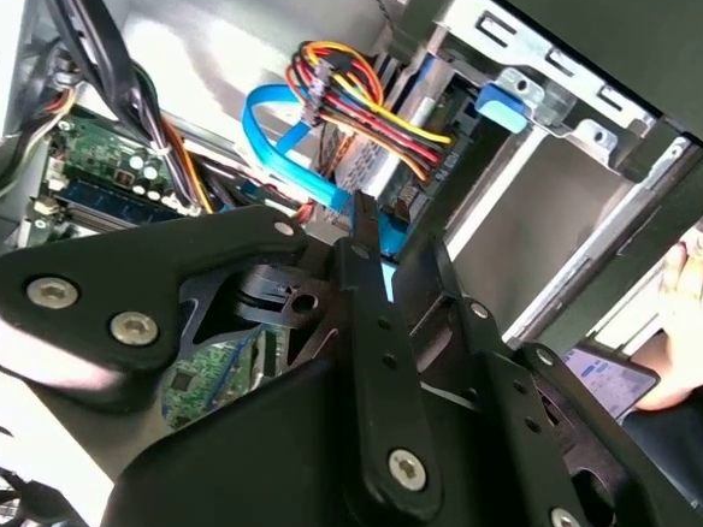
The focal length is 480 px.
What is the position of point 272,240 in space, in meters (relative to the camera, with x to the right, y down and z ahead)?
(-0.018, -0.005, 0.110)

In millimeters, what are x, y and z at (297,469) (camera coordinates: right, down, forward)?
(-8, 29, 67)

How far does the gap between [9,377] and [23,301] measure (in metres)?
0.011

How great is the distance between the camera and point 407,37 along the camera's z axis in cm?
13.2

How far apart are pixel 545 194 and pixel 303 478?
213 mm

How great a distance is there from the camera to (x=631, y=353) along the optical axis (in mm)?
459

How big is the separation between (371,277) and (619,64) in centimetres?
9.9

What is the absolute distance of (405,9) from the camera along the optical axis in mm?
128

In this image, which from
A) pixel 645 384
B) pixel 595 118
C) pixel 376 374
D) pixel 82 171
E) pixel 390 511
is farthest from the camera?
pixel 645 384

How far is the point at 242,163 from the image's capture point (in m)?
0.274

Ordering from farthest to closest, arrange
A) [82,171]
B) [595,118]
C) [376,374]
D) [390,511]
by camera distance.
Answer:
1. [82,171]
2. [595,118]
3. [376,374]
4. [390,511]

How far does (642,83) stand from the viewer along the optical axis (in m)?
0.140

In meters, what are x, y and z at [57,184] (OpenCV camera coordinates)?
(-0.172, -0.046, 0.278)

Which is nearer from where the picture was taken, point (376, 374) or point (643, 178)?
point (376, 374)

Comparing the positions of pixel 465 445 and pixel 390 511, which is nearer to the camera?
pixel 390 511

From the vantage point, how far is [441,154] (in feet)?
0.528

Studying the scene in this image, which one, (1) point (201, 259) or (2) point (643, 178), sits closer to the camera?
(1) point (201, 259)

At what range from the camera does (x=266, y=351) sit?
1.079 ft

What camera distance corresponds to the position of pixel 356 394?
0.075m

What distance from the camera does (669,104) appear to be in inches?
5.67

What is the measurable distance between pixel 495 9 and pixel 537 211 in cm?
13.3

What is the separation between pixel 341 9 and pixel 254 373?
23.5 cm

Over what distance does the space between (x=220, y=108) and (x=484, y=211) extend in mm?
196
